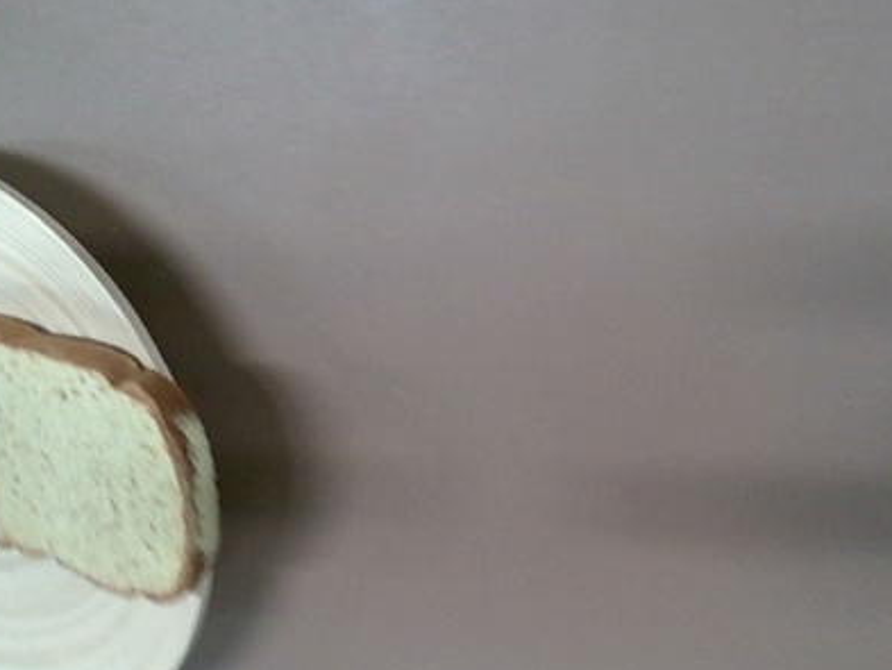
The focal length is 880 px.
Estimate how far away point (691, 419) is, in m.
0.337
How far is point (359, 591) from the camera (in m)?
0.407
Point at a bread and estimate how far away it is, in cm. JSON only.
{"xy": [94, 455], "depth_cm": 36.8}
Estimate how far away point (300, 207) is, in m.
0.355
